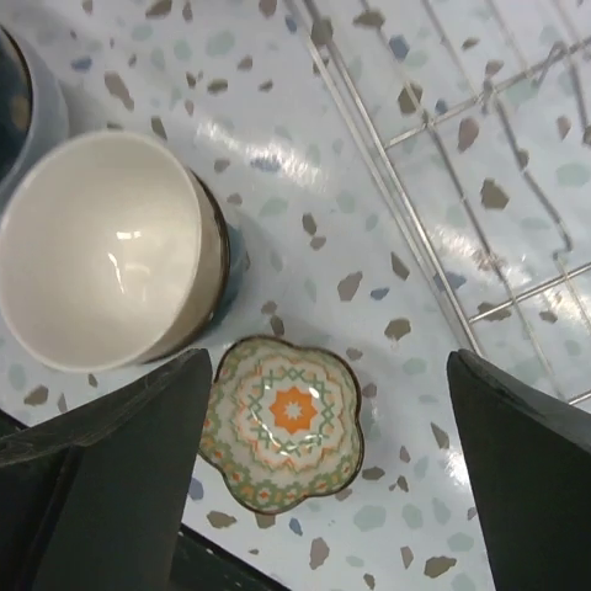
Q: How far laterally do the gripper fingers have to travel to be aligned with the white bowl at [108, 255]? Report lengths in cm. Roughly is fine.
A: Left: 13 cm
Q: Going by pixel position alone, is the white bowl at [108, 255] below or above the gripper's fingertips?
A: Above
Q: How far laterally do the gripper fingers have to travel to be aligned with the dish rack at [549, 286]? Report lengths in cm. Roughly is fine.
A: Right: 13 cm
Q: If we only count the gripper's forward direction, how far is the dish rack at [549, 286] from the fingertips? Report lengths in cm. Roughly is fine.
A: Roughly 11 cm
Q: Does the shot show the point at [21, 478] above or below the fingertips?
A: Below
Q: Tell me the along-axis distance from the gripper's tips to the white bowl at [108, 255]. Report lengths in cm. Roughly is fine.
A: Roughly 13 cm
